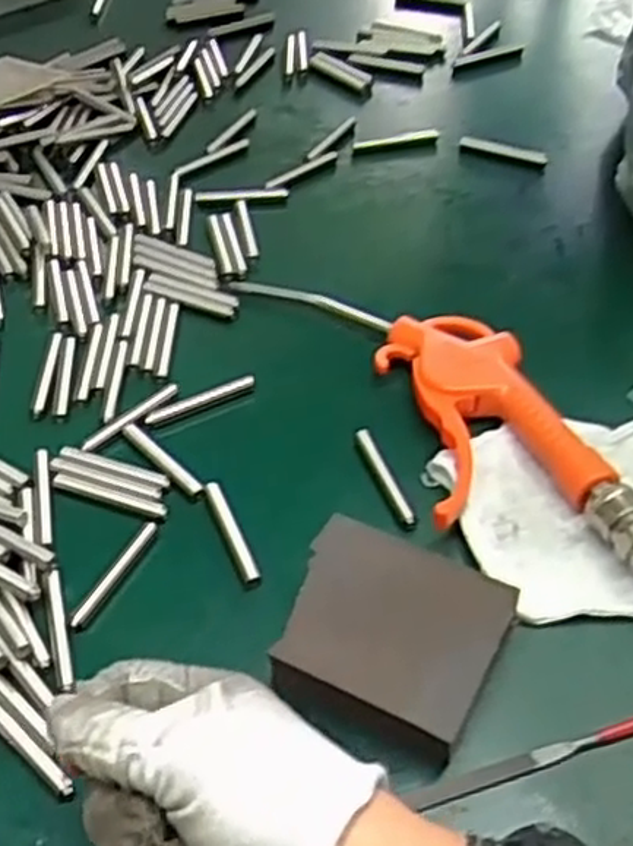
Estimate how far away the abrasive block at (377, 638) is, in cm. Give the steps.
Opposite edges: (295, 598), (486, 678)
True size ≈ 8.1 cm
Size in the image = √((486 − 295)² + (678 − 598)²) = 207 px
Focal length ≈ 970 px
Distance from the camera = focal length × true size ÷ size in the image = 970 × 8.1 ÷ 207 = 38.0 cm
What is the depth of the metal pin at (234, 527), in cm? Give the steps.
Opposite edges: (209, 482), (254, 584)
True size ≈ 4.9 cm
Size in the image = √((254 − 209)² + (584 − 482)²) = 111 px
Distance from the camera = focal length × true size ÷ size in the image = 970 × 4.9 ÷ 111 = 42.8 cm
